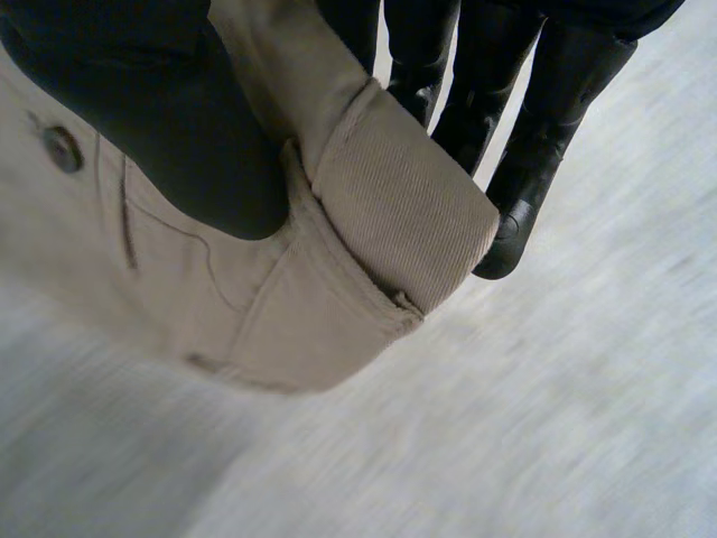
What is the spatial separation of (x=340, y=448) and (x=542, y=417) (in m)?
0.292

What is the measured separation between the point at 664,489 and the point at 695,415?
11.9 centimetres

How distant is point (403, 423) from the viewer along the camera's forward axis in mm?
575

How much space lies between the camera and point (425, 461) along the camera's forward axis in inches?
22.64

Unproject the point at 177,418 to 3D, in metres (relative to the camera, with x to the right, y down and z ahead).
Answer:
(-0.205, 0.178, 0.508)

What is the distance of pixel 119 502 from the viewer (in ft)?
1.585

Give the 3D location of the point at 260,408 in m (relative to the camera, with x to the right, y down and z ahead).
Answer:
(-0.113, 0.172, 0.529)

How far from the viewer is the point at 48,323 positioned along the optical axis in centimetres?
52.4

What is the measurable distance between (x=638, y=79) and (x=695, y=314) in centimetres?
37.8

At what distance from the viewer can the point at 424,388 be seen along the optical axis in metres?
0.587

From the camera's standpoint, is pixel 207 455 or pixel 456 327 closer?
pixel 207 455

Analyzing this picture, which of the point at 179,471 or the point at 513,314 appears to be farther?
the point at 513,314

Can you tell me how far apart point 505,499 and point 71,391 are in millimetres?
567

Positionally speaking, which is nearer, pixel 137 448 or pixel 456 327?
pixel 137 448

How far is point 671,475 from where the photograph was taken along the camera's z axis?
2.114ft

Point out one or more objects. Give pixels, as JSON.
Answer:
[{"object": "button", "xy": [61, 149]}]

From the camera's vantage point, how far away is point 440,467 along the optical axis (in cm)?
57.9

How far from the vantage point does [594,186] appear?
0.664 metres
